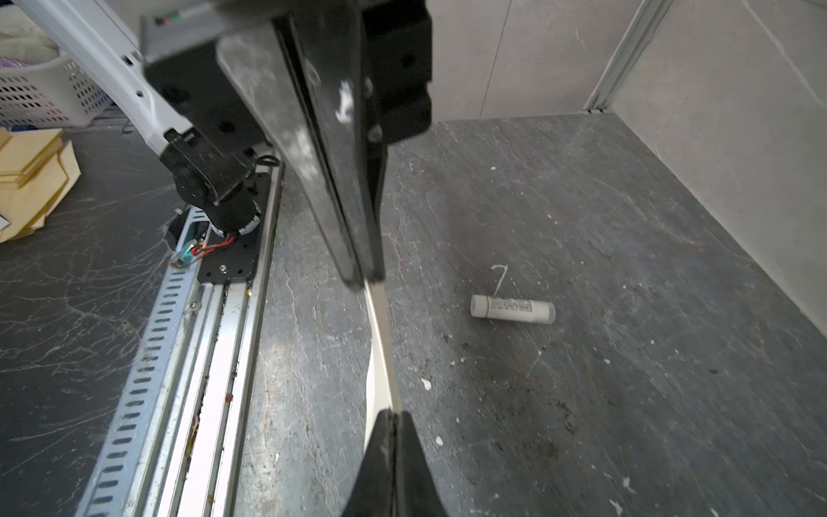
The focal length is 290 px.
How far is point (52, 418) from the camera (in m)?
0.295
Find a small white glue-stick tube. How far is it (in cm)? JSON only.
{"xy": [513, 308], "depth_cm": 34.9}
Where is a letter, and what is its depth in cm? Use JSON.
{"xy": [380, 349], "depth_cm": 9.6}
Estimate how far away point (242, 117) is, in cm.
11.9
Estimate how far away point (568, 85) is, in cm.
66.9
